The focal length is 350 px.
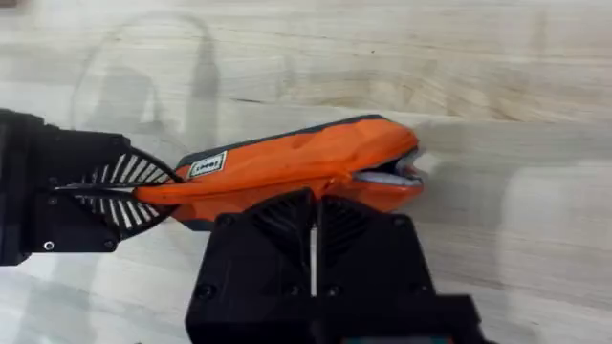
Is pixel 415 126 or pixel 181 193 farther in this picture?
pixel 415 126

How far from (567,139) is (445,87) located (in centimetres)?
10.1

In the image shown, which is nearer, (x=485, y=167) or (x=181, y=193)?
(x=181, y=193)

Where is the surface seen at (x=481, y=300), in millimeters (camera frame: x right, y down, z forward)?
(141, 111, 288)

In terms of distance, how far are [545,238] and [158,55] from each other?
0.401m

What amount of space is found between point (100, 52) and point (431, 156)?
0.371 meters

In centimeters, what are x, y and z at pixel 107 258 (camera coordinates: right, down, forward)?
(-22.6, 10.2, 38.9)

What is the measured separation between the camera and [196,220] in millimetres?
317

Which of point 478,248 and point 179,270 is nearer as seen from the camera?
point 478,248

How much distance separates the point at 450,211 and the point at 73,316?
0.427 m

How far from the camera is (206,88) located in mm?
356

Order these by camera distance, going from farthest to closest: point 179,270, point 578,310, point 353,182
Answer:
point 179,270 > point 578,310 > point 353,182

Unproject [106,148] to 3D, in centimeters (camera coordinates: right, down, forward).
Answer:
(-14.7, -1.3, 25.3)

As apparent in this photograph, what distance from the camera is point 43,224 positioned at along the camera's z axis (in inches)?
9.33

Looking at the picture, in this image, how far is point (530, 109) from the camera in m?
0.279

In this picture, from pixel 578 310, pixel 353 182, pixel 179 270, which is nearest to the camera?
pixel 353 182

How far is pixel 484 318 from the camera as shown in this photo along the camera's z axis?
28.8 cm

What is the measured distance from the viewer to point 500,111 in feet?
0.934

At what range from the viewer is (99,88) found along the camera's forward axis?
15.43 inches

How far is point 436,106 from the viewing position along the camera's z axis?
29.8 centimetres

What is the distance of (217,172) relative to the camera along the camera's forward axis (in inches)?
11.11

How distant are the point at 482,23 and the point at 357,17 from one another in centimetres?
10.5

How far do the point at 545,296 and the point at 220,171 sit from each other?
10.90 inches
